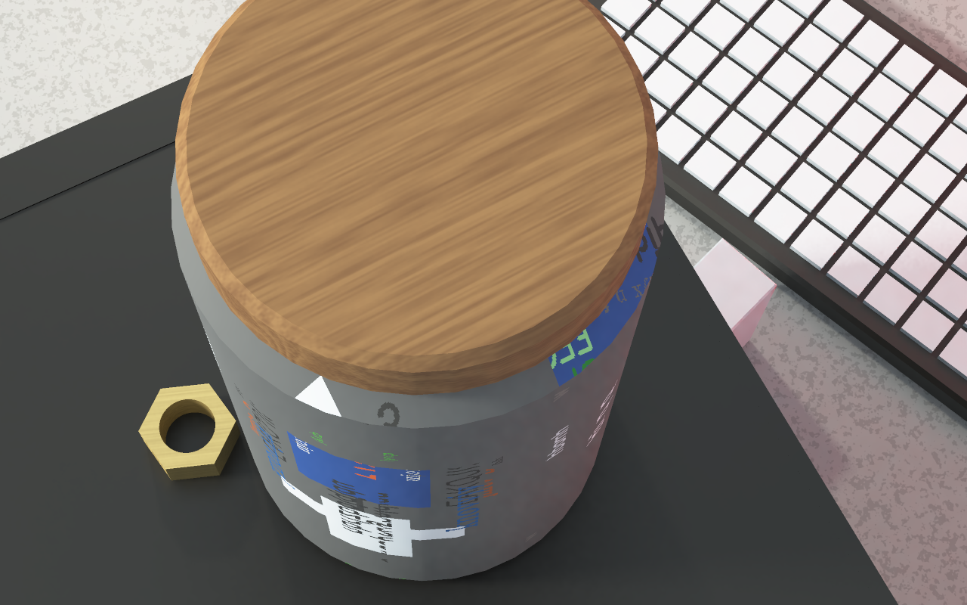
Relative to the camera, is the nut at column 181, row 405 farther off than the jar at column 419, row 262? Yes
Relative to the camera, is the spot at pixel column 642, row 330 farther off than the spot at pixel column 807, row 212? No
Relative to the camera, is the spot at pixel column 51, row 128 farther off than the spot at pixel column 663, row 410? Yes
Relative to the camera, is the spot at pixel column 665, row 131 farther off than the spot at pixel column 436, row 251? Yes
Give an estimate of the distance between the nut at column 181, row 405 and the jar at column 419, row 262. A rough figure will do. Straight-line distance, the nut at column 181, row 405 to the jar at column 419, row 262: 0.15 meters.
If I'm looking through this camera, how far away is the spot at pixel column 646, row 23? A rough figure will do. The distance from the camera to the spot at pixel column 646, row 23 is 0.76 meters.
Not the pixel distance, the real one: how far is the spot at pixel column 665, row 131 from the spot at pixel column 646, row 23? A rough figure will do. The segment joining the spot at pixel column 665, row 131 and the spot at pixel column 646, row 23 has a length of 0.05 meters.
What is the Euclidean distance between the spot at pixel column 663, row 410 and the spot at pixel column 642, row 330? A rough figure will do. Taking depth into account, the spot at pixel column 663, row 410 and the spot at pixel column 642, row 330 are 0.02 meters apart.
